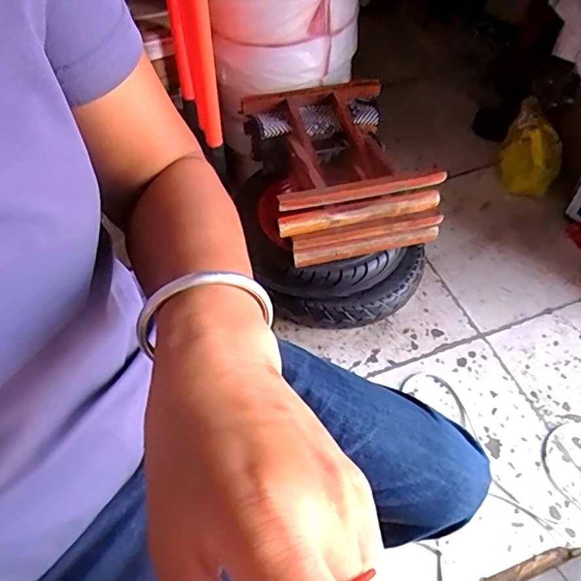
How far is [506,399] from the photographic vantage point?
42.07 inches

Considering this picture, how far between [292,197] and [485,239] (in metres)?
0.68

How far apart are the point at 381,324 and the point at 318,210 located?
14.87 inches

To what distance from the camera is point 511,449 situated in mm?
1003

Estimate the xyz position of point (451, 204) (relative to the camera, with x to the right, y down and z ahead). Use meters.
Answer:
(0.447, -0.239, 1.410)

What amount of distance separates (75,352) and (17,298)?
0.279 feet

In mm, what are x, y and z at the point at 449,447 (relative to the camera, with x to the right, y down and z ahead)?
(159, 157, 507)

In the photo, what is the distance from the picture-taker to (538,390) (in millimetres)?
1082

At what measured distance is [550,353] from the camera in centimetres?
113.0

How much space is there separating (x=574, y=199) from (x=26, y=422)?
4.876 feet

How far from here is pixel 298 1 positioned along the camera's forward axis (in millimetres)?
991

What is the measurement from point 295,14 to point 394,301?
0.61 m

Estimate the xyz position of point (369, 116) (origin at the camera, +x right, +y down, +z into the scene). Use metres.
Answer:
(0.173, -0.382, 1.112)

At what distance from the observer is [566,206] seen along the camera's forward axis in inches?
56.68

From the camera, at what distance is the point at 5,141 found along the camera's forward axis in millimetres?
212

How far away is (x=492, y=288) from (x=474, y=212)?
0.26 m

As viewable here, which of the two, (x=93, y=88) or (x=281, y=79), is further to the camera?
(x=281, y=79)

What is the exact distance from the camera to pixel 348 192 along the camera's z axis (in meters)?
0.89

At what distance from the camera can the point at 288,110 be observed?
1.10 meters

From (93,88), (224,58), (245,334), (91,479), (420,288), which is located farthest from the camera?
(420,288)

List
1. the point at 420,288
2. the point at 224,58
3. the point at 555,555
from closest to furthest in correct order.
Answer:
1. the point at 555,555
2. the point at 224,58
3. the point at 420,288

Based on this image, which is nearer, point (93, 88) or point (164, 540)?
point (164, 540)

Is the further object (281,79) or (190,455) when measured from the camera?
(281,79)
